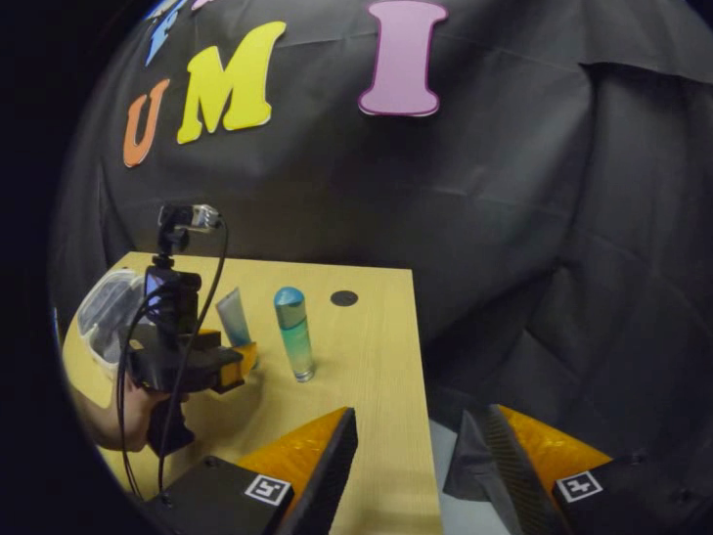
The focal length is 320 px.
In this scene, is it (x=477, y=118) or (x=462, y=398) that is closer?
(x=477, y=118)

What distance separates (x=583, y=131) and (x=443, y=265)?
0.596 metres

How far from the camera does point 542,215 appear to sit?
72.5cm

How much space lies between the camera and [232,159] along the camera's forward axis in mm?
693

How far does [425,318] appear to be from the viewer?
86.4 cm

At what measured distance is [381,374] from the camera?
1.363ft

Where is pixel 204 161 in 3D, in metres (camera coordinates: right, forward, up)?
(-0.405, 0.699, 0.301)

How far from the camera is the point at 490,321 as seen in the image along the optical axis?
0.870 metres

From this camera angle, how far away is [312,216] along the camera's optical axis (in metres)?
0.743

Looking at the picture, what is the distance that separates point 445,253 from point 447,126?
1.182ft

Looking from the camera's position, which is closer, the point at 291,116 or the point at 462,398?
the point at 291,116

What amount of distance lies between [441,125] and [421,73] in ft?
0.495

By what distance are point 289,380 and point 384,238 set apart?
0.466 m

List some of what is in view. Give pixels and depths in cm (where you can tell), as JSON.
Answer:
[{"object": "bottle", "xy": [293, 333], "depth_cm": 37.4}, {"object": "tube", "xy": [233, 314], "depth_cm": 40.0}, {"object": "suitcase", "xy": [103, 312]}]

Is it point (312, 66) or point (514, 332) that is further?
point (514, 332)

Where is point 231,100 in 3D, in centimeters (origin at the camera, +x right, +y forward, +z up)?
(-34.2, 63.7, 46.6)

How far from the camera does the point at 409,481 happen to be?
9.85 inches

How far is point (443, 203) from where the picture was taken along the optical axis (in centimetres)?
71.3
